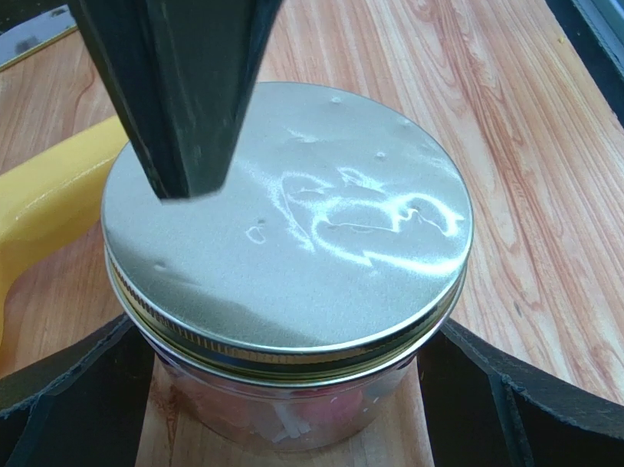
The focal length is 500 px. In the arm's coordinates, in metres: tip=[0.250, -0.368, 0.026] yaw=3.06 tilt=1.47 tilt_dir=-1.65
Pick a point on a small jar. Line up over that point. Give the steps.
Small jar: pixel (287, 277)
Spot straight below the gripper: (287, 323)
Error right in the image ≈ 0.000 m
Error up in the image ≈ -0.018 m (measured in the arm's xy plane; from this camera angle, the point appears above the landing spot)
Image right, in the arm's axes = (cos(yaw), sin(yaw)) = (cos(3.06), sin(3.06)) = (-0.997, 0.082)
Image up, in the arm's axes = (-sin(yaw), cos(yaw)) = (-0.082, -0.997)
Move = error right × image right + error up × image up = 0.000 × (-0.997, 0.082) + (-0.018) × (-0.082, -0.997) = (0.001, 0.018) m
New position = tip + move = (0.250, -0.368) + (0.001, 0.018) = (0.251, -0.350) m
Distance to move = √(0.001² + 0.018²) = 0.018 m
Already lined up (within 0.02 m)? 0.018 < 0.02, so yes
